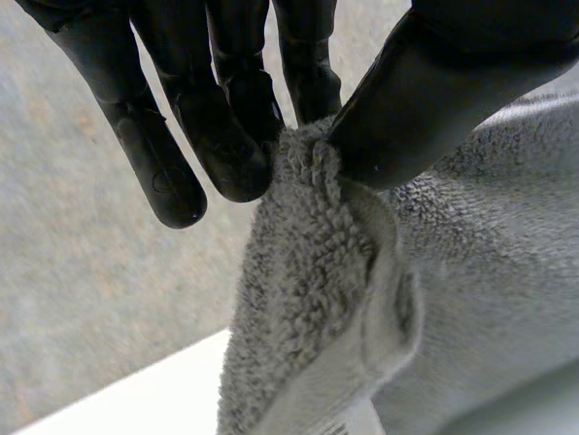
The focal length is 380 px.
In terms of distance to the camera, between the spot at pixel (27, 220) and the spot at pixel (226, 228) the larger belongs to the spot at pixel (226, 228).
From the lens, the spot at pixel (172, 278) is about 25.7 inches away.
The distance between the lens and the spot at pixel (50, 350) is 22.9 inches.
A straight line from the spot at pixel (172, 278) to the spot at pixel (50, 350) would be 8.2 inches long.
Seen from the camera, the spot at pixel (65, 226) lies at a depth of 23.3 inches.
